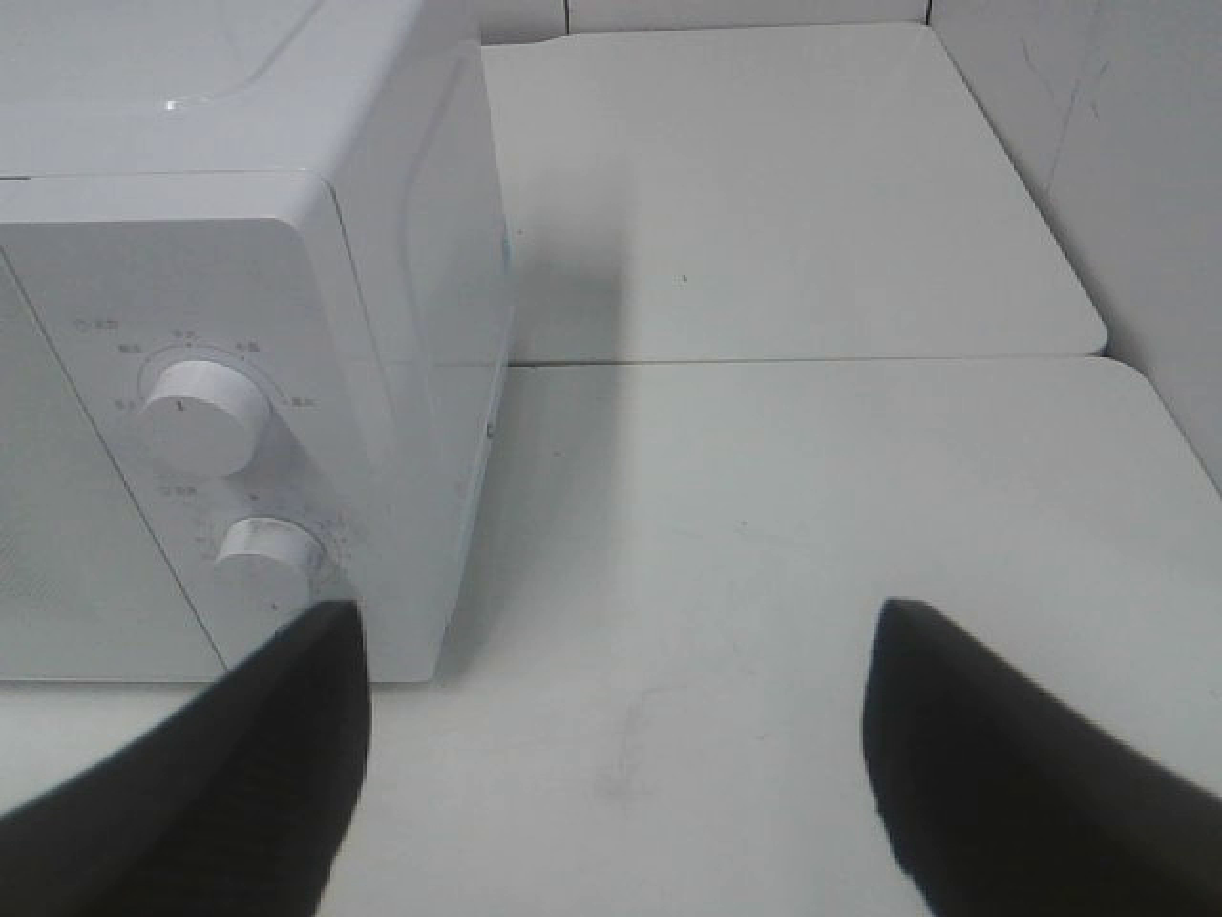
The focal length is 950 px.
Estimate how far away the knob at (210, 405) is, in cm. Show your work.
Real span ≈ 3.9 cm
Edge pixels: (179, 468), (230, 367)
Span in the image = √((230 - 179)² + (468 - 367)²) = 113 px
Depth = focal length · real span / span in the image = 950 · 3.9 / 113 = 32.8 cm
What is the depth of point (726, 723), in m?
0.42
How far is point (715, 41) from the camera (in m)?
1.03
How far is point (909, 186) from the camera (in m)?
0.78
